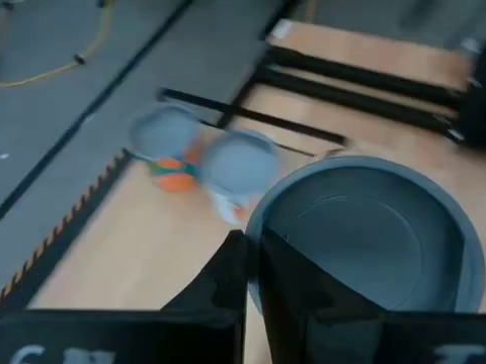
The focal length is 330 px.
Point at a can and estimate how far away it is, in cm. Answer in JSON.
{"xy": [166, 129], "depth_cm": 30.1}
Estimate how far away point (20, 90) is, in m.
2.14
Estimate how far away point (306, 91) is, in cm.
54.3
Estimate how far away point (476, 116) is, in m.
0.44
